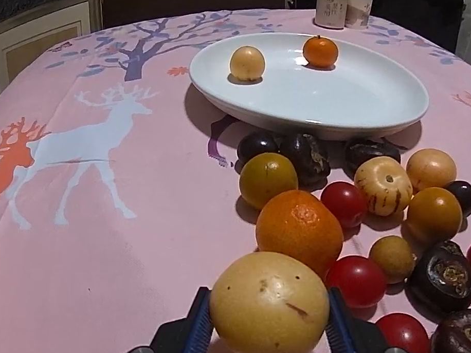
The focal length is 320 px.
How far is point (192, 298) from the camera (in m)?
0.159
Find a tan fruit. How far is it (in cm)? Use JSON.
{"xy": [382, 180], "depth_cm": 19.3}
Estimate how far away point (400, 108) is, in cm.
30.6
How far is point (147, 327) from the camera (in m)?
0.145
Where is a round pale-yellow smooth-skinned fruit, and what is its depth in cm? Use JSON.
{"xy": [268, 300], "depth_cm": 9.8}
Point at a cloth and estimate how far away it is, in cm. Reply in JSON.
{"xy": [91, 238], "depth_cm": 18.0}
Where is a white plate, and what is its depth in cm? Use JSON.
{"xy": [368, 96], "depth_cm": 32.8}
